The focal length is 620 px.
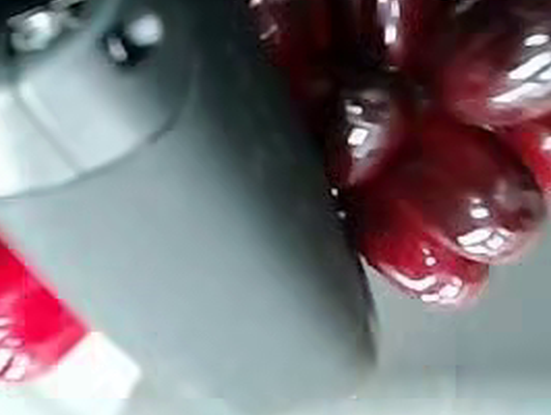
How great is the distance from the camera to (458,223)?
0.316 feet

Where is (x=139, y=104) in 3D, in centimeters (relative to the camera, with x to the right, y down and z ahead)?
(-1.2, -0.9, 5.3)

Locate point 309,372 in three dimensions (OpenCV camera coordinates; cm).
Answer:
(0.5, 2.2, 9.1)

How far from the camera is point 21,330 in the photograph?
105 millimetres

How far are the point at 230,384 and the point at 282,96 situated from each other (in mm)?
39

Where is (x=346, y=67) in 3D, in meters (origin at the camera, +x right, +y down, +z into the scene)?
(0.012, -0.023, 0.098)

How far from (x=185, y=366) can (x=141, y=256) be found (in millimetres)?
22

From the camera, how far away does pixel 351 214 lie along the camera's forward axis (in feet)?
0.348

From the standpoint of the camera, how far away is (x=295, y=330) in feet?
0.273

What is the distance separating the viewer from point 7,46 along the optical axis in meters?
0.051

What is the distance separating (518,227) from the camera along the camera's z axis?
9.6 cm

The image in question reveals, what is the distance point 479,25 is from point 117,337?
6.4 centimetres

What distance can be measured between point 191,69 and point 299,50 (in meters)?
0.046

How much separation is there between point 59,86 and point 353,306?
5.7cm

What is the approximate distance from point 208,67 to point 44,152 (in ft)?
0.053

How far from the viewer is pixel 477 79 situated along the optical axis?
0.289 ft

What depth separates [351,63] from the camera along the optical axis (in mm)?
98

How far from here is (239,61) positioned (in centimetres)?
6.2
